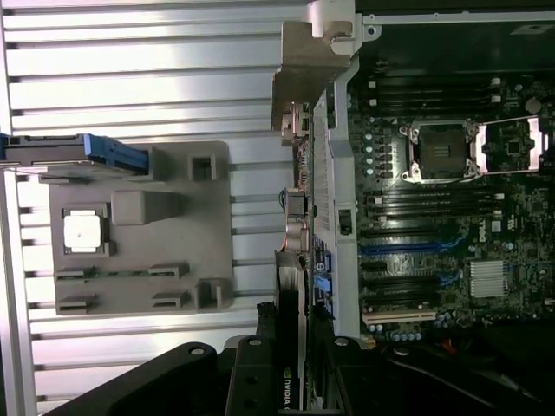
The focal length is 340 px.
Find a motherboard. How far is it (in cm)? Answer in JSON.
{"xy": [453, 175], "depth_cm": 41.4}
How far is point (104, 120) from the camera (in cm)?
41.8
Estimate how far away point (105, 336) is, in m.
0.427
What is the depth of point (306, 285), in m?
0.140
